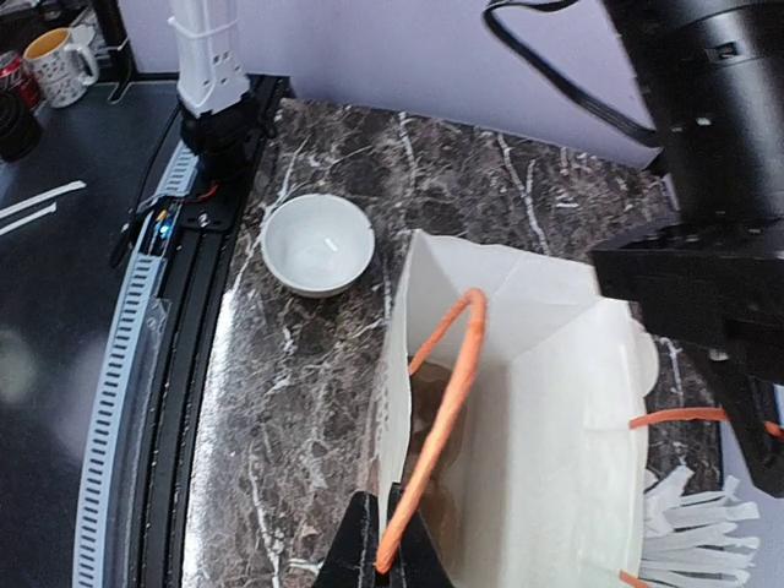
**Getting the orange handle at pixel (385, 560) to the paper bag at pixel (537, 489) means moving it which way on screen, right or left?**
right

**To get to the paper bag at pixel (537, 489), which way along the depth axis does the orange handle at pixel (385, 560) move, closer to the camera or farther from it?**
farther

